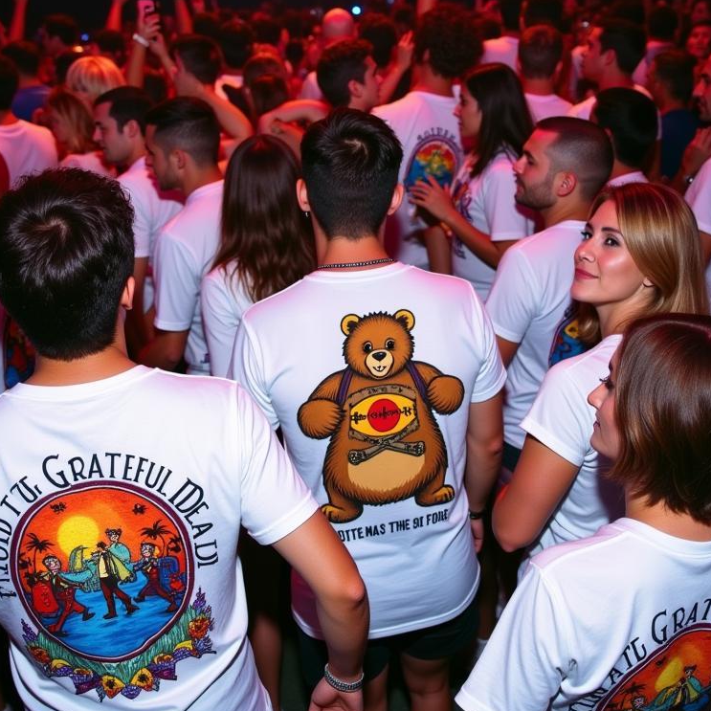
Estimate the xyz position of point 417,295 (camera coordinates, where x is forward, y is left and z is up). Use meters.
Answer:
(1.90, -0.14, 0.14)

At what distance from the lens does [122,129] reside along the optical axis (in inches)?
146

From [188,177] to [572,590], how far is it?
7.78 feet

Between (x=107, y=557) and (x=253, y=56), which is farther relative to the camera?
(x=253, y=56)

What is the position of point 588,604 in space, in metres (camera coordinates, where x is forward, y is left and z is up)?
(1.25, -0.35, -0.37)

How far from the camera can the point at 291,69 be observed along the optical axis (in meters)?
7.29

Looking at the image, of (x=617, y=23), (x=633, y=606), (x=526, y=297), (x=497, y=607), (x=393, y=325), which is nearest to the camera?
(x=633, y=606)

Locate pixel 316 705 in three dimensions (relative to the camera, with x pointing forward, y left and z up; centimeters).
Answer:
(169, 8, -71)

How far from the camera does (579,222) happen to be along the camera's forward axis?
259 cm

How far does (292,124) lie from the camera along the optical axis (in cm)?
420

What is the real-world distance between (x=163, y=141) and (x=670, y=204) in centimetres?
192

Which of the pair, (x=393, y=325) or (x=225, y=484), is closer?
(x=225, y=484)

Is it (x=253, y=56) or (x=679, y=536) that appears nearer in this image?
(x=679, y=536)

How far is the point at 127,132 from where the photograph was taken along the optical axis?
12.2 ft

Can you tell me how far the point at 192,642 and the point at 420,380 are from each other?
0.77m

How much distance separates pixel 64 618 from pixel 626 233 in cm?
148

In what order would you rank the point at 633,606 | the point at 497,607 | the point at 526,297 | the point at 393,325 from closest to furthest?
the point at 633,606 < the point at 393,325 < the point at 526,297 < the point at 497,607

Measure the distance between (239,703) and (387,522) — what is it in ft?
1.81

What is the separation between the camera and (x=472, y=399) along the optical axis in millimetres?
2073

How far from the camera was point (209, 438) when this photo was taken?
4.52ft

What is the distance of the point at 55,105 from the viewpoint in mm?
4231

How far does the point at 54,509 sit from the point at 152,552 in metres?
0.18

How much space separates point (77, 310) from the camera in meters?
1.34
